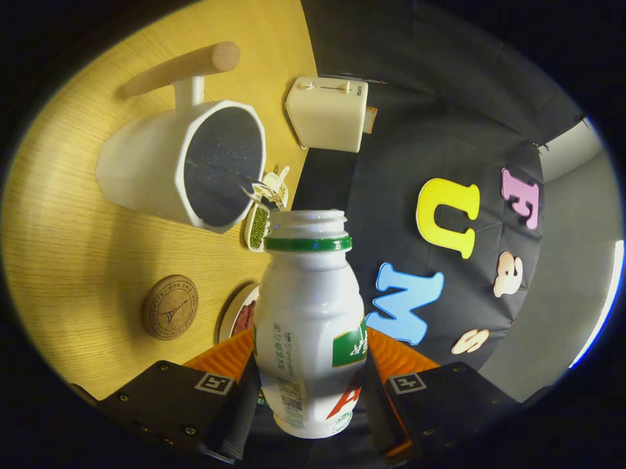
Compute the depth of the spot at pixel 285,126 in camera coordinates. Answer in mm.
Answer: ~413 millimeters
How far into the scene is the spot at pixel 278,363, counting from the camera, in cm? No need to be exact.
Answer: ~8 centimeters
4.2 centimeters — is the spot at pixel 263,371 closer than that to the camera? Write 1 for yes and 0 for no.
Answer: 0
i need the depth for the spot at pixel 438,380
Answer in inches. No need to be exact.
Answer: ~2 inches
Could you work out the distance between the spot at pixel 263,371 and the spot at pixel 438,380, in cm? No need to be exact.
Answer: ~9 centimeters
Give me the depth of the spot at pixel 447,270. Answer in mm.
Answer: ~666 millimeters
